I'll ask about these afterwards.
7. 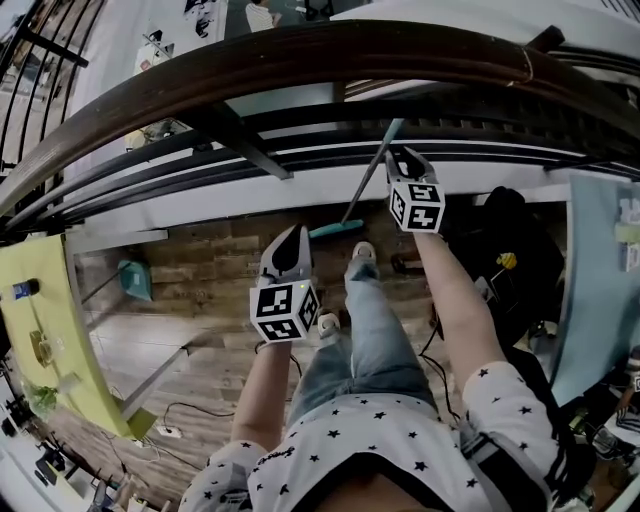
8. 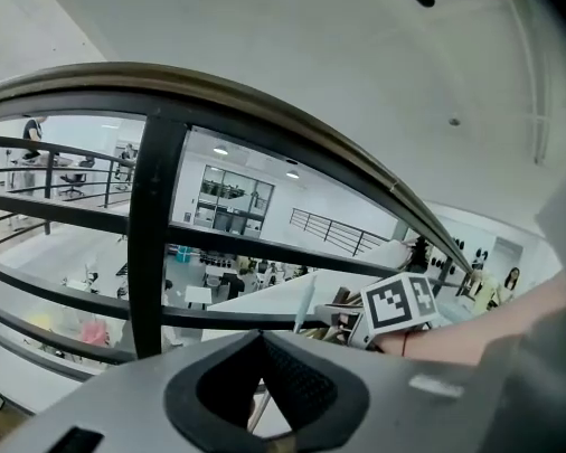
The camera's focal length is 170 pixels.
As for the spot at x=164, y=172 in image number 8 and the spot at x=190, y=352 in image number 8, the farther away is the spot at x=164, y=172 in image number 8.
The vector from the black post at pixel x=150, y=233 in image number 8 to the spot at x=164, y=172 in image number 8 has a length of 0.091 meters.
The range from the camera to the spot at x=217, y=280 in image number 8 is 5.013 meters.
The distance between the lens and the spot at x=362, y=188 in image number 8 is 0.338 meters.
